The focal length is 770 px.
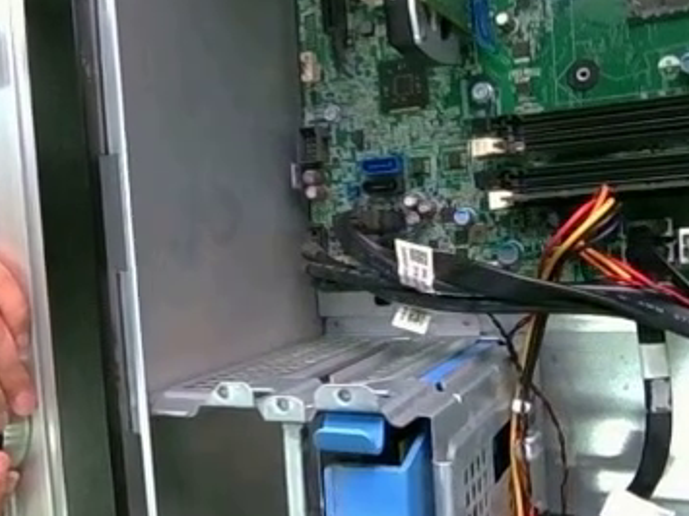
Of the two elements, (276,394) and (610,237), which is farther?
(610,237)

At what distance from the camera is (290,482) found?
0.20 m

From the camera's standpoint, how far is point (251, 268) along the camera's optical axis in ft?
0.99

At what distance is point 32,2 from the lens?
20.4cm

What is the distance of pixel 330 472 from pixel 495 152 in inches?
5.97

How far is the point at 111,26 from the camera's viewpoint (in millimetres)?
202

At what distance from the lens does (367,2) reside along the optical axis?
32.0 cm

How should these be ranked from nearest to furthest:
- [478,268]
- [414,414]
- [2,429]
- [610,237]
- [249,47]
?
[414,414] < [478,268] < [610,237] < [249,47] < [2,429]

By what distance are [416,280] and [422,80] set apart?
10.3 cm

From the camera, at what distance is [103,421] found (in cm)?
20.3

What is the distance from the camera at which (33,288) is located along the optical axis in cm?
44.4

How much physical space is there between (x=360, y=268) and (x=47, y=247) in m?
0.12

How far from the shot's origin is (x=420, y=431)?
0.667 ft

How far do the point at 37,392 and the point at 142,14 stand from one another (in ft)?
0.94

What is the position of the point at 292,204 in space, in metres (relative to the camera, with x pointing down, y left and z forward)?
(-0.023, 0.023, 0.335)

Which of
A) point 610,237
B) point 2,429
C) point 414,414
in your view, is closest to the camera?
point 414,414

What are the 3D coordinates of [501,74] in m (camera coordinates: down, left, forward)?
(-0.072, -0.061, 0.309)

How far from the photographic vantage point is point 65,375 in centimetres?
20.7

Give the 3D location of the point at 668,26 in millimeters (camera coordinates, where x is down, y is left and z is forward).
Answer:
(-83, -115, 284)

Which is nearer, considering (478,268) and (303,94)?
(478,268)

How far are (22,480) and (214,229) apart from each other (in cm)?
27.6

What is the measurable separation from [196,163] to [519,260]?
132 millimetres

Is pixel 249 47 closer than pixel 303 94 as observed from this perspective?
Yes
